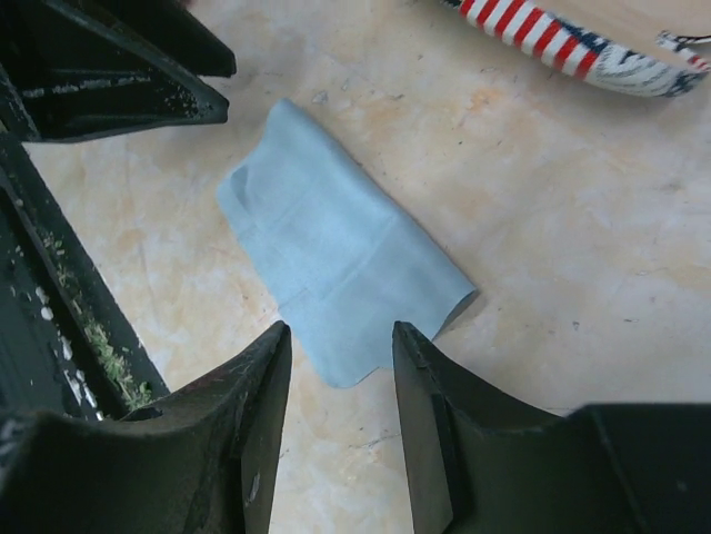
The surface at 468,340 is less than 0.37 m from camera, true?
Yep
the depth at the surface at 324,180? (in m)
Estimated at 0.207 m.
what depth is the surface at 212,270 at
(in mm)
Maybe 231 mm.
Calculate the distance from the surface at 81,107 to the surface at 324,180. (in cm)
I'd say 11.1 cm.
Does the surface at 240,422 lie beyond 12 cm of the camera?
Nope
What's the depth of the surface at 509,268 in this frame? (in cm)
Depth: 17.2 cm.
